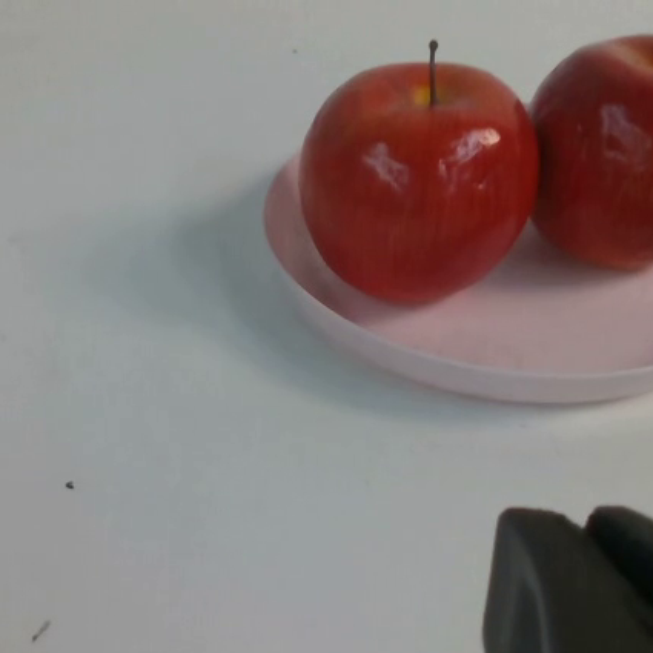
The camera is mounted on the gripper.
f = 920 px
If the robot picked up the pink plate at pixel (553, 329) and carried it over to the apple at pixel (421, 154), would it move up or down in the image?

Up

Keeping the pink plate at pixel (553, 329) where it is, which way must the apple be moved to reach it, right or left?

Right

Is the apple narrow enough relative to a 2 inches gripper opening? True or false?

False

